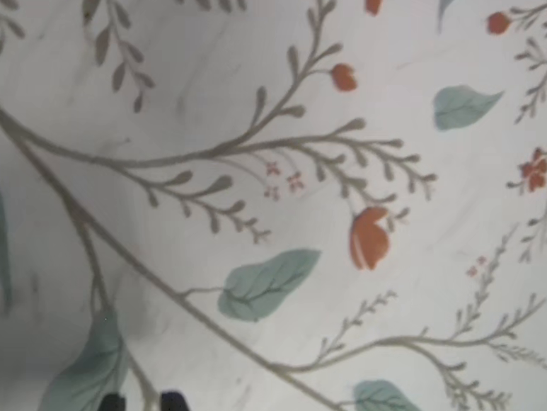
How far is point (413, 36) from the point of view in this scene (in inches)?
5.81

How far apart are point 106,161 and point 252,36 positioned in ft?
0.152

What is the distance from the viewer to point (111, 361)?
0.340 feet

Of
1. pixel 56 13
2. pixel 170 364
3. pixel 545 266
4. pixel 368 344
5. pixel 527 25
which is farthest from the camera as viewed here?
pixel 545 266

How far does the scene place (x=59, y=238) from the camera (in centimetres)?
9.3

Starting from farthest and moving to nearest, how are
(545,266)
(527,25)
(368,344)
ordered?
1. (545,266)
2. (527,25)
3. (368,344)

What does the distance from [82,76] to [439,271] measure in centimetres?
12.2

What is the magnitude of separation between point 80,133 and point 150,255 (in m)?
0.031

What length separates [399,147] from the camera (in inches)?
5.89

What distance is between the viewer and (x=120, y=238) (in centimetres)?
10.1

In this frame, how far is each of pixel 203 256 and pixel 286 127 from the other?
3.7 cm

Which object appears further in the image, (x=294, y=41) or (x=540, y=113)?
(x=540, y=113)

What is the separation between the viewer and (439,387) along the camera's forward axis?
0.565 ft

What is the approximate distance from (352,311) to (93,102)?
91 mm

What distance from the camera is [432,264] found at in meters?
0.164

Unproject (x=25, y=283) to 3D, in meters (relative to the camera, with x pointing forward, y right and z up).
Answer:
(0.090, -0.050, -0.015)

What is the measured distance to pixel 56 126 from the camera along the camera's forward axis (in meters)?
0.089

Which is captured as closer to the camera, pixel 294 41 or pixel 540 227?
pixel 294 41

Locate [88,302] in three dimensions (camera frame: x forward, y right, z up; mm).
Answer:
(99, -40, -20)

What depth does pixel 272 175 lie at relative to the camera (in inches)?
4.88

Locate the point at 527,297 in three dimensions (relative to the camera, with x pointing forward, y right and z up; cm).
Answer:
(19.4, 8.0, -2.7)

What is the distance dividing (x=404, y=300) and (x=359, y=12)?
7.8 centimetres
